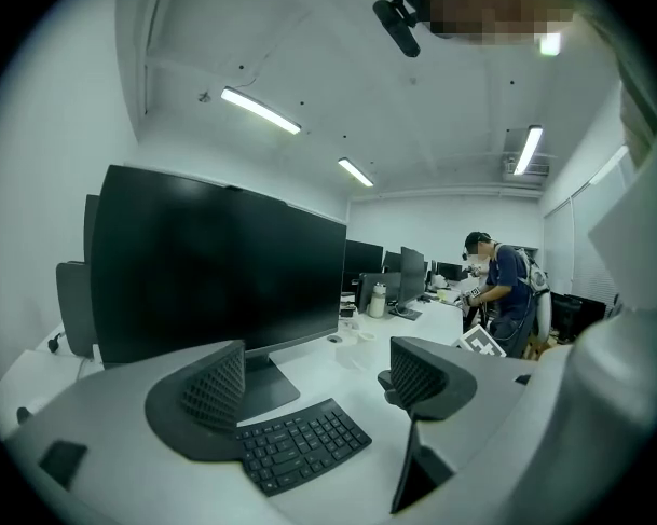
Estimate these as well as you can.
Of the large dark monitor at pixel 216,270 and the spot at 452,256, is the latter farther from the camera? Yes
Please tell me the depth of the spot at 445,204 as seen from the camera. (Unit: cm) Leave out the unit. 327.1
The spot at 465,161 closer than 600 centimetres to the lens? Yes
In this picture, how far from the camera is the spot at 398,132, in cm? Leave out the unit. 233.3
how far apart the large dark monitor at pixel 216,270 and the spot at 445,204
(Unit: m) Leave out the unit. 4.461
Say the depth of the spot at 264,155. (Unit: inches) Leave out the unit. 112.7
